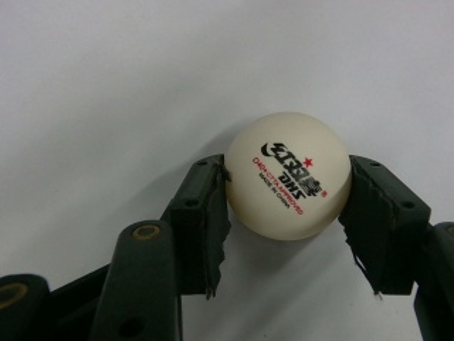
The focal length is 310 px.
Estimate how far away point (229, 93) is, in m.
0.122
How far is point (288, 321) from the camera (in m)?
0.110
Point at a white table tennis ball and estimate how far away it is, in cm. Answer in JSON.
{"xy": [287, 155], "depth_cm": 7.2}
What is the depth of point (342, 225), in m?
0.115
